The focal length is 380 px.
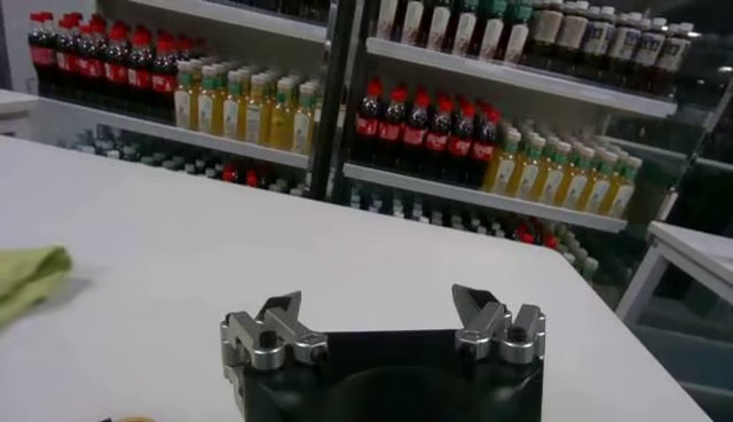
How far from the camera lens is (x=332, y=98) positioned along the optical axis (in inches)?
38.99

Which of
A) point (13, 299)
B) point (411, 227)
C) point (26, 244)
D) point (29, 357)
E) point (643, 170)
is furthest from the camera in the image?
point (643, 170)

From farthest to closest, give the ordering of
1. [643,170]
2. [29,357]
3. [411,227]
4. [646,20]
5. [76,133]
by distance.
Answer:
[76,133]
[643,170]
[646,20]
[411,227]
[29,357]

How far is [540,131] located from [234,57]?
1.089m

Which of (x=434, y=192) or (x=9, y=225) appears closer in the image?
(x=9, y=225)

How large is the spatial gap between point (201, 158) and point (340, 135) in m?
0.622

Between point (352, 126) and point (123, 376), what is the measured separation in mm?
940

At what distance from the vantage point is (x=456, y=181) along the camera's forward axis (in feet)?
3.847

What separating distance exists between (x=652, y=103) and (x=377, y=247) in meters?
0.990

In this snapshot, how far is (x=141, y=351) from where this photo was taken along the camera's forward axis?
1.025ft

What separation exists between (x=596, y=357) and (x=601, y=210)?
34.94 inches

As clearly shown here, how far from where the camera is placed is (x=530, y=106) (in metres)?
1.370

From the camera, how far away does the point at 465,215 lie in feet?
4.541

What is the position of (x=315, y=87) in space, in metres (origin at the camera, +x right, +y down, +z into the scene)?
(-0.166, -0.384, 1.142)

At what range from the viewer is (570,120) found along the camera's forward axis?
138.9 centimetres

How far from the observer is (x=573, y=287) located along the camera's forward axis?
22.50 inches

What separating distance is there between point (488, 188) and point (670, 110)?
1.761 ft

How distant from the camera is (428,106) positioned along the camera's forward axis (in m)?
1.126

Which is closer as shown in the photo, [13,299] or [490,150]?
[13,299]

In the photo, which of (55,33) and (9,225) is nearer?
(9,225)

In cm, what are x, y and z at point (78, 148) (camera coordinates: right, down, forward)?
(-96.0, -22.0, 123.6)

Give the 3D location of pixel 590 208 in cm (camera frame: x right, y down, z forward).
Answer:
(67.6, -2.3, 116.3)

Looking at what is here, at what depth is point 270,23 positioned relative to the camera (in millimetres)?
1031
